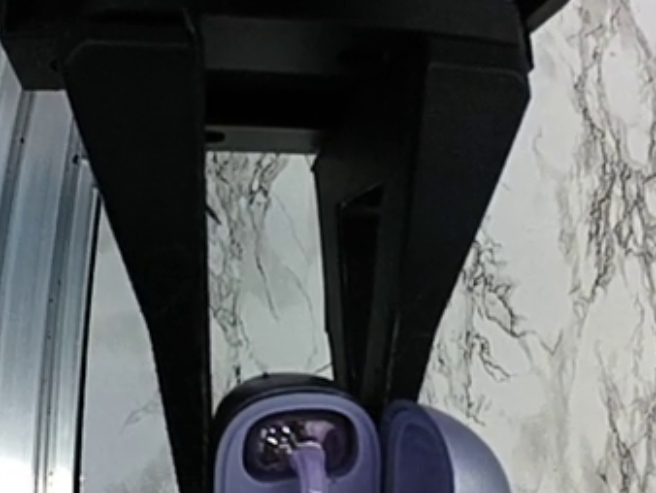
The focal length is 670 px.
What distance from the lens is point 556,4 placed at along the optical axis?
0.374 ft

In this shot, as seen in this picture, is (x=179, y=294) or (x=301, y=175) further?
(x=301, y=175)

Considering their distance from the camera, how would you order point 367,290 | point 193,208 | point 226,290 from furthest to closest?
point 226,290 > point 367,290 > point 193,208

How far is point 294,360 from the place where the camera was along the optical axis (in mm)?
320

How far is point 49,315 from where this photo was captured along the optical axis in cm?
28.8

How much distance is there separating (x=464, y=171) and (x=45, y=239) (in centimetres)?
24.8

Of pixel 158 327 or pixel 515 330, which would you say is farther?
pixel 515 330

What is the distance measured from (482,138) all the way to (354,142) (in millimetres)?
31

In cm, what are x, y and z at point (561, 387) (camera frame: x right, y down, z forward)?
(13.7, 8.1, 36.9)

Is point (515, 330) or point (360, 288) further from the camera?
point (515, 330)

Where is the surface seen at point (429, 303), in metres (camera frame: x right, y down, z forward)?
(0.016, 0.009, 0.107)

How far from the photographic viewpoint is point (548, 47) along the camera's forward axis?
447 mm

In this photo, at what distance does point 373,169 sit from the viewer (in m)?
0.116

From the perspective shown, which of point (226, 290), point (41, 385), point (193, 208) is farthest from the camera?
point (226, 290)

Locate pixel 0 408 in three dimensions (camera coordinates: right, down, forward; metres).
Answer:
(-0.146, 0.072, 0.269)

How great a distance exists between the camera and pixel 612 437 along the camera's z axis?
0.371 m

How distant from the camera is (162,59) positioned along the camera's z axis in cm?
8.8

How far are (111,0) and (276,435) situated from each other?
69mm

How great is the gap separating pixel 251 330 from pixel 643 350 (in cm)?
25.6

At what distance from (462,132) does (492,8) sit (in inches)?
0.85

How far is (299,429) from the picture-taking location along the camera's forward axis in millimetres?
102

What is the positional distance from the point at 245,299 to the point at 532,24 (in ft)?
0.746

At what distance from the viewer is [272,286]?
0.328 metres
